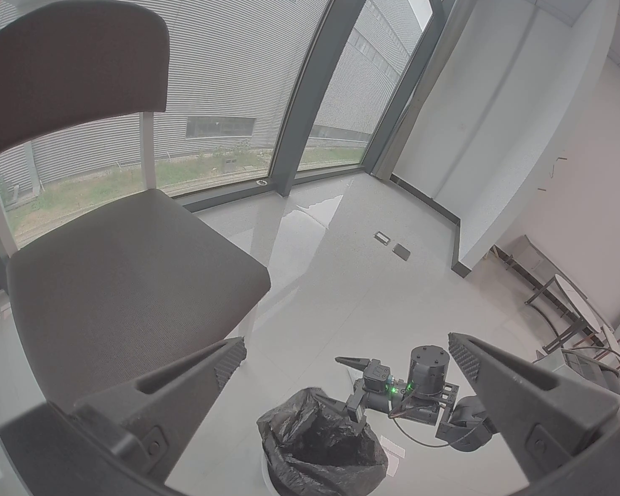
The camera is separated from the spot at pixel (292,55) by 2.9 feet.
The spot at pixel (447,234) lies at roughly 6.5 feet from the camera.
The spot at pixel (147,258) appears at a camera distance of 1.0 feet.
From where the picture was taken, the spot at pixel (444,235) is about 6.3 feet away.
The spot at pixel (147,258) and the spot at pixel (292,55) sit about 3.8 feet from each other.
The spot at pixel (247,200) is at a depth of 4.2 feet.
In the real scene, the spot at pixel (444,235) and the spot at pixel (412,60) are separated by 6.3 feet, point to point.
